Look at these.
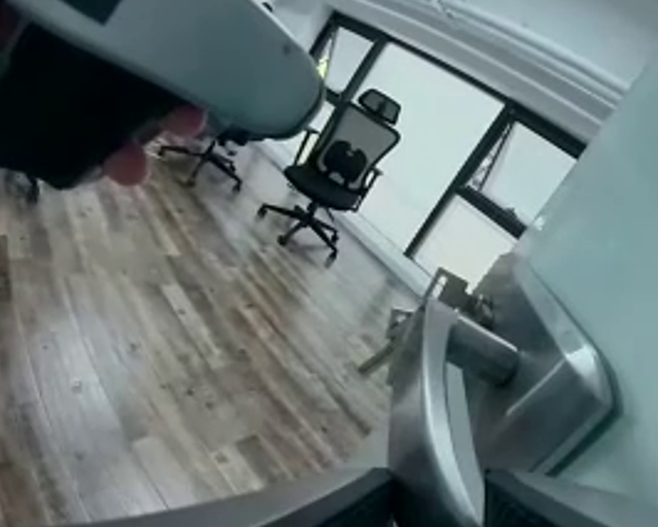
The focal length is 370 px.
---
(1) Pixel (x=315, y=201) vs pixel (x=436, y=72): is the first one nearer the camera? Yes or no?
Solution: Yes.
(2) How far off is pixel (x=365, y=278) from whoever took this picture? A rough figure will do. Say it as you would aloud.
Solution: Two hundred seventy-six centimetres.
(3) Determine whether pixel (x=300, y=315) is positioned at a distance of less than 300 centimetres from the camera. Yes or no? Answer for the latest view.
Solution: Yes.
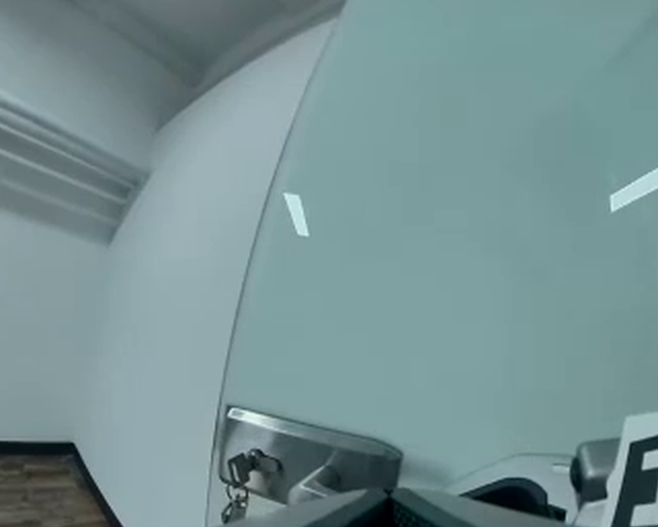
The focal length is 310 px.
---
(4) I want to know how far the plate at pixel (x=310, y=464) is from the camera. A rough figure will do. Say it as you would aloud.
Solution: Twenty-two centimetres.
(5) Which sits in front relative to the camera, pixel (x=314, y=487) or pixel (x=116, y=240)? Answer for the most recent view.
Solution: Pixel (x=314, y=487).
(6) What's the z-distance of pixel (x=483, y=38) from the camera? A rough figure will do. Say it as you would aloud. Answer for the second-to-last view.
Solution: Two hundred thirty-nine centimetres.
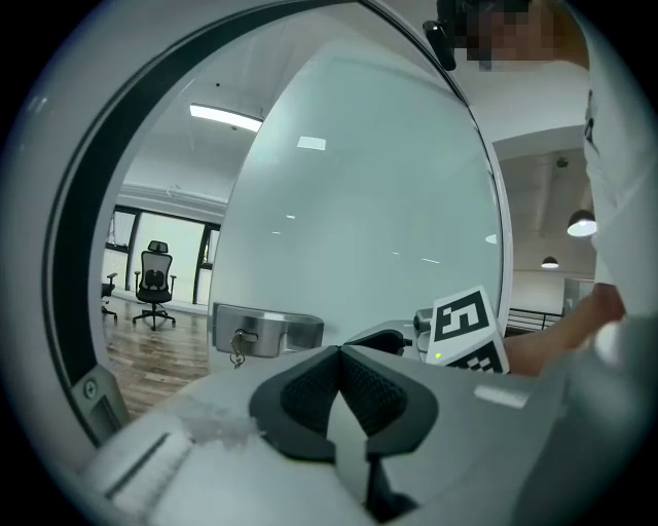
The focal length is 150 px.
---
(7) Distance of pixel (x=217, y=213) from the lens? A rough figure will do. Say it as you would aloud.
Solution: Two hundred forty-three centimetres.
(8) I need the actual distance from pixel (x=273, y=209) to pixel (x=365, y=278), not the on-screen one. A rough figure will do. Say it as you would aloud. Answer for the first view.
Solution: Eighty-two centimetres.
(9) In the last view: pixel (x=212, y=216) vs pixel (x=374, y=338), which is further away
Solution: Pixel (x=212, y=216).
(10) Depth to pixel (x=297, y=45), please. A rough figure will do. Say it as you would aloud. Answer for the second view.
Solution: One hundred twenty-eight centimetres.
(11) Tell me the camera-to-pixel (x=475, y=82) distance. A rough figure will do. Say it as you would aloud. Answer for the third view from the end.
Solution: Two hundred eighty-two centimetres.
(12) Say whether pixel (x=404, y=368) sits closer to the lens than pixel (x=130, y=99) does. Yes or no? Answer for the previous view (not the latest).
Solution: Yes.
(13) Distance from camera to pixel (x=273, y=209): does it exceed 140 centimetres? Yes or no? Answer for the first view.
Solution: Yes.
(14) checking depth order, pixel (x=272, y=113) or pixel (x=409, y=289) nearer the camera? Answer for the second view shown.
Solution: Pixel (x=409, y=289).
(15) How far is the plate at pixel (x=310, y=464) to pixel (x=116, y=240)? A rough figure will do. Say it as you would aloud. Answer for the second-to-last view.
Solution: Two hundred twenty-seven centimetres.
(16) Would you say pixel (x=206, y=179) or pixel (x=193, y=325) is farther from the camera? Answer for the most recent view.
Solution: Pixel (x=206, y=179).
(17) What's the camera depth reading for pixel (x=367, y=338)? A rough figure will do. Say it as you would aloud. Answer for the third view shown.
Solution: Twenty-two centimetres.
